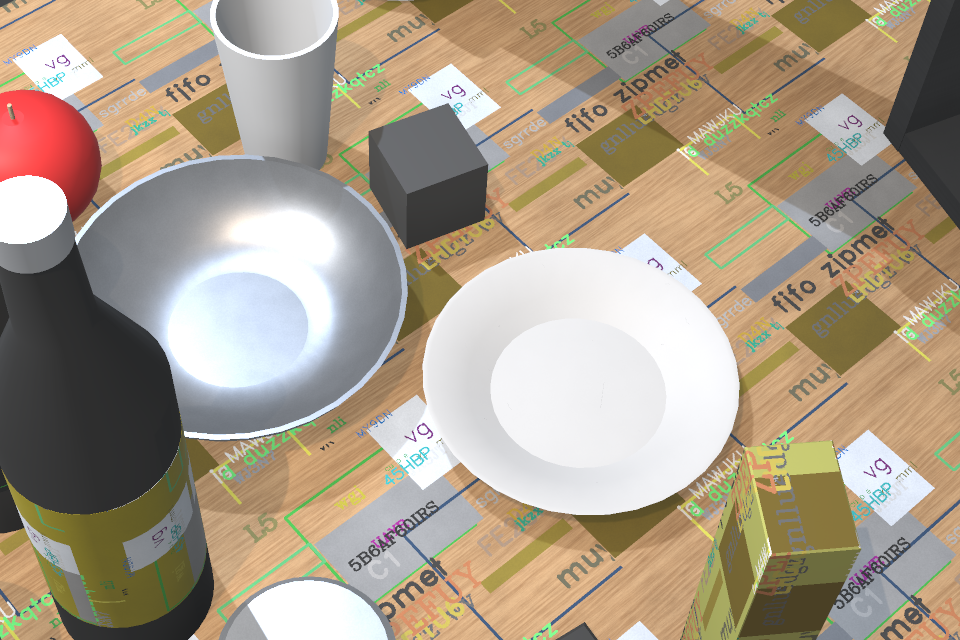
farthest of the bottle at 93,439 and the cup at 281,85	cup
the plate at 580,381 camera depth (mm)	898
camera range to the bowl at 251,288 (mm)	924
depth reading for point 209,505 (mm)	851
point 427,90 range from camera (mm)	1018
point 189,318 camera distance (mm)	911
depth at point 532,453 (mm)	871
